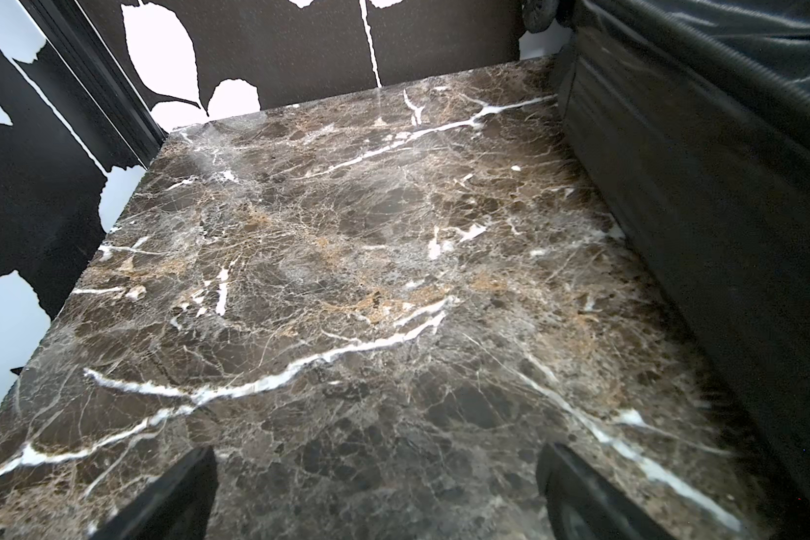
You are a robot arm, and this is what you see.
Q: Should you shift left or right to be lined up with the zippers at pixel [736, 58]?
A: right
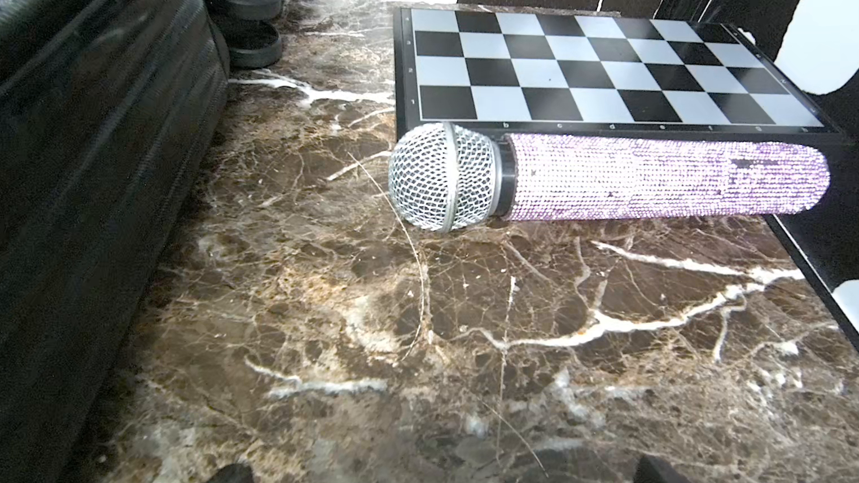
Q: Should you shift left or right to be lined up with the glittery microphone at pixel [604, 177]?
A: right
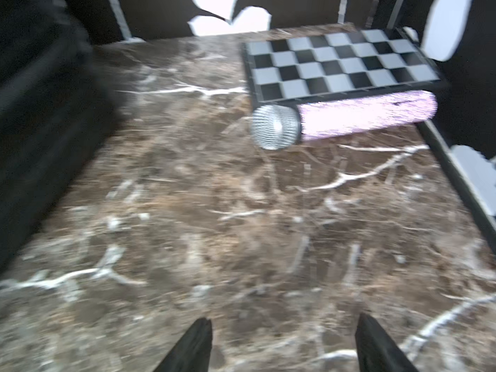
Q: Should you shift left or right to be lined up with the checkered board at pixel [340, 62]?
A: right
